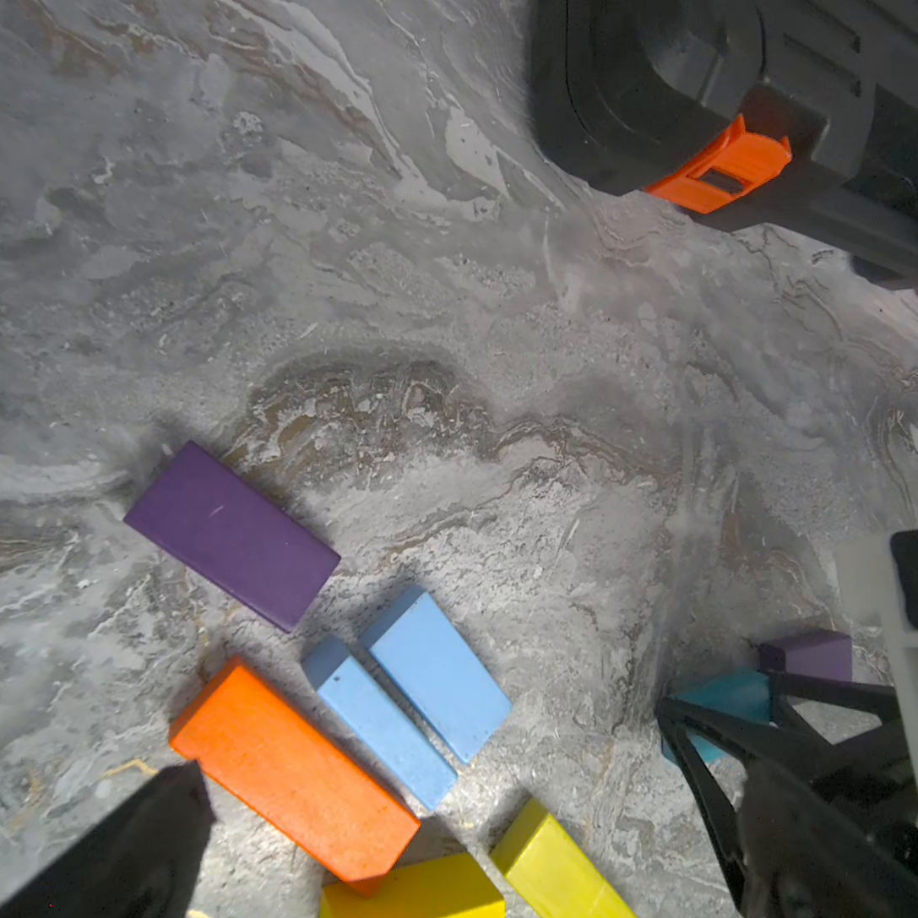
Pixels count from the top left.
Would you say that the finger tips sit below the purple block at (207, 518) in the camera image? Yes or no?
Yes.
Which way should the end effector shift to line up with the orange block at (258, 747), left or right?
Left, that's it.
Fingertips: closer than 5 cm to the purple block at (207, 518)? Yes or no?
No.
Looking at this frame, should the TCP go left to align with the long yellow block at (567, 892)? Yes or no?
No.
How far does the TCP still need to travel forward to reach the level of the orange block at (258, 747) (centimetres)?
Around 6.3 cm forward.
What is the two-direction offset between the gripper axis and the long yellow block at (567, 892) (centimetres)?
Move 3.9 cm right and 16.1 cm down.
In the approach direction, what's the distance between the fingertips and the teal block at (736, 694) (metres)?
0.142 m more.
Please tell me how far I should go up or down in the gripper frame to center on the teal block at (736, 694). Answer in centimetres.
Go 12.6 cm down.
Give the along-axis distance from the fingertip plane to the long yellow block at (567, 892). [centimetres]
7.6 cm or so.
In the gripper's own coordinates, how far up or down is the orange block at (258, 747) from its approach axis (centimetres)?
You'd move 6.4 cm down.
